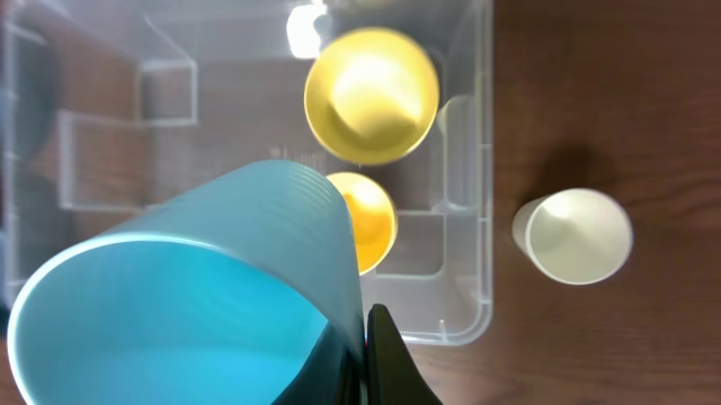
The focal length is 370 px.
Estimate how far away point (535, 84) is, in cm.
36.9
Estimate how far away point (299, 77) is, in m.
0.399
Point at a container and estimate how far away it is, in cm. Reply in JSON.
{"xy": [153, 83], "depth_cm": 42.5}
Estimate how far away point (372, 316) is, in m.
0.086
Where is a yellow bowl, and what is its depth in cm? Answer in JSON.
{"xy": [372, 84], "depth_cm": 35.6}
